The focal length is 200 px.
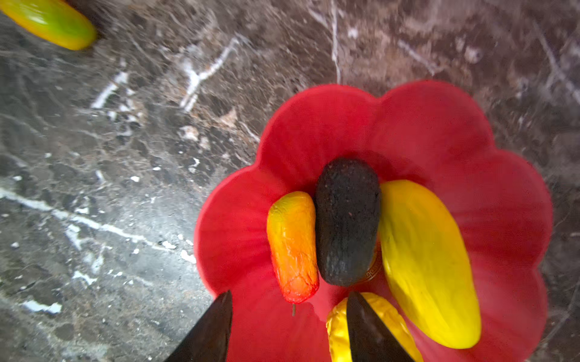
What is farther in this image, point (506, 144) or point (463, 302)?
point (506, 144)

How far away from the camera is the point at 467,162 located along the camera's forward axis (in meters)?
0.150

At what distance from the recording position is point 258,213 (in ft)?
0.523

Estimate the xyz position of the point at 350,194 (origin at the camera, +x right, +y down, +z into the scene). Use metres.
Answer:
(0.043, 0.006, 0.140)

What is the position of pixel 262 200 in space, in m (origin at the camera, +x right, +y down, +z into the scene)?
(-0.020, 0.011, 0.156)

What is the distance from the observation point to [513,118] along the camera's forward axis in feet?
0.613

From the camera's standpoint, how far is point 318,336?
0.613 feet

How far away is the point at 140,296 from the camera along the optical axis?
0.182 meters

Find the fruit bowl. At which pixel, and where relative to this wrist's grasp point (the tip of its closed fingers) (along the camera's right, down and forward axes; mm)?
(423,131), offset (101, -87, 56)

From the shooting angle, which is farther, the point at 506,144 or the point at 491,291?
the point at 506,144

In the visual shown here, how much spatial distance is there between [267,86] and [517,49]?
22.5 cm

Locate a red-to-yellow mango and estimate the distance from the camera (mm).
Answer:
(293, 244), 145 mm

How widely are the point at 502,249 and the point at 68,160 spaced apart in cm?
35.5

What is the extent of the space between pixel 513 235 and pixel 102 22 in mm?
353

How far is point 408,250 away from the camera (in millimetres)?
146

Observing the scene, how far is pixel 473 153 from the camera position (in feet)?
0.476

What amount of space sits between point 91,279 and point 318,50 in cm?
27.1

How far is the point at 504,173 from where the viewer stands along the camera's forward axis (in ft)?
0.470

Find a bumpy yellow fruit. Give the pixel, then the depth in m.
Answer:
[337,332], 0.146 m
